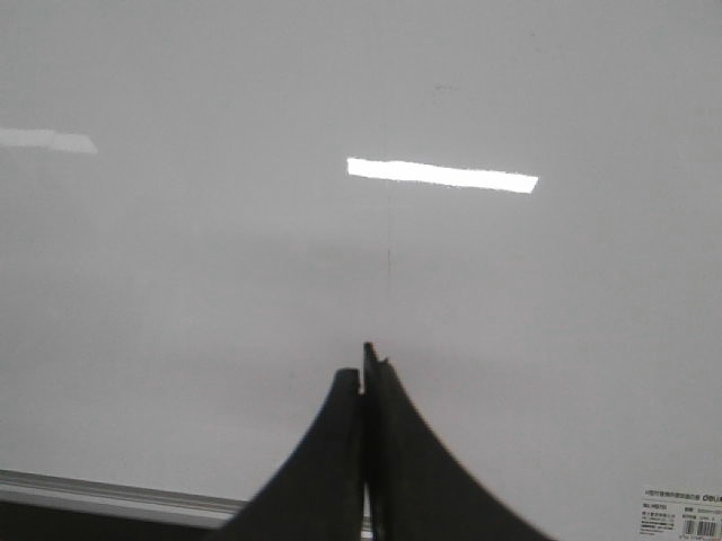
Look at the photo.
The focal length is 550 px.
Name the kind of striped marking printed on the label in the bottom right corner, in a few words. A black barcode
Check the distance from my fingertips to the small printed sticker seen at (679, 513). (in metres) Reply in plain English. The gap between the jaw tips and the small printed sticker seen at (679, 513) is about 0.29 m.
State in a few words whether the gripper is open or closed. Closed, or nearly so
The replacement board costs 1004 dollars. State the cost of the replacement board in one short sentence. The replacement board costs 1004 dollars.
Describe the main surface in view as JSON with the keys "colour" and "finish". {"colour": "white or light grey", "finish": "smooth and glossy"}
